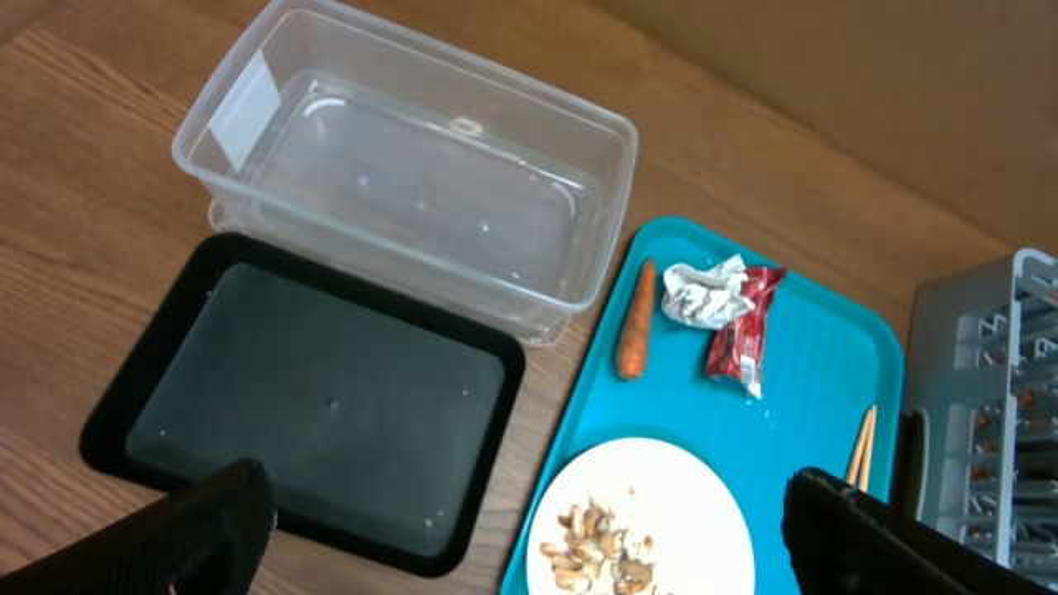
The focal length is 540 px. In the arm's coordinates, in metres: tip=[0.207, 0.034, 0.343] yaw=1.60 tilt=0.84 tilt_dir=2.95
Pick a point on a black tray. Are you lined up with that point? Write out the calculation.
Black tray: at (300, 371)
Spot straight below the gripper: (423, 496)
Offset right in the image ≈ -0.103 m
Offset up in the image ≈ 0.092 m
Image right, in the arm's axes = (cos(yaw), sin(yaw)) = (cos(1.60), sin(1.60)) = (-0.029, 1.000)
Image up, in the arm's axes = (-sin(yaw), cos(yaw)) = (-1.000, -0.029)
Move = offset right * image right + offset up * image up = -0.103 * (-0.029, 1.000) + 0.092 * (-1.000, -0.029) = (-0.089, -0.106) m
Goal = tip + move = (0.207, 0.034) + (-0.089, -0.106) = (0.118, -0.072) m
Distance to move = sqrt((-0.089)^2 + (-0.106)^2) = 0.138 m
Lined up (within 0.02 m)? 0.138 >= 0.02, so no
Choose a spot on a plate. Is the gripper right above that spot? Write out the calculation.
Plate: at (667, 495)
Spot straight below the gripper: (423, 496)
Offset right in the image ≈ 0.202 m
Offset up in the image ≈ 0.002 m
Image right, in the arm's axes = (cos(yaw), sin(yaw)) = (cos(1.60), sin(1.60)) = (-0.029, 1.000)
Image up, in the arm's axes = (-sin(yaw), cos(yaw)) = (-1.000, -0.029)
Move = offset right * image right + offset up * image up = 0.202 * (-0.029, 1.000) + 0.002 * (-1.000, -0.029) = (-0.008, 0.202) m
Goal = tip + move = (0.207, 0.034) + (-0.008, 0.202) = (0.199, 0.236) m
Distance to move = sqrt((-0.008)^2 + 0.202^2) = 0.202 m
Lined up (within 0.02 m)? 0.202 >= 0.02, so no
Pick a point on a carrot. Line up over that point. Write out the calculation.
Carrot: at (633, 344)
Spot straight below the gripper: (423, 496)
Offset right in the image ≈ 0.172 m
Offset up in the image ≈ 0.127 m
Image right, in the arm's axes = (cos(yaw), sin(yaw)) = (cos(1.60), sin(1.60)) = (-0.029, 1.000)
Image up, in the arm's axes = (-sin(yaw), cos(yaw)) = (-1.000, -0.029)
Move = offset right * image right + offset up * image up = 0.172 * (-0.029, 1.000) + 0.127 * (-1.000, -0.029) = (-0.132, 0.168) m
Goal = tip + move = (0.207, 0.034) + (-0.132, 0.168) = (0.075, 0.202) m
Distance to move = sqrt((-0.132)^2 + 0.168^2) = 0.214 m
Lined up to begin with (within 0.02 m)? 0.214 >= 0.02, so no
